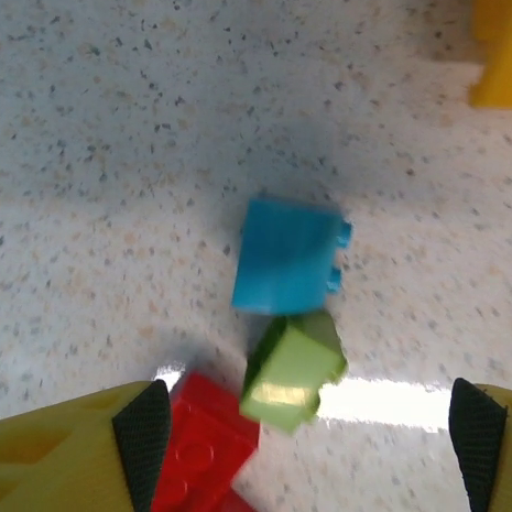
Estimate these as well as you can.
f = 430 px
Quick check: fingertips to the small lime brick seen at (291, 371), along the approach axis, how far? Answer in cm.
Roughly 3.0 cm.
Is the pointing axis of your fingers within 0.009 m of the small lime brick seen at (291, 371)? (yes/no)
No.
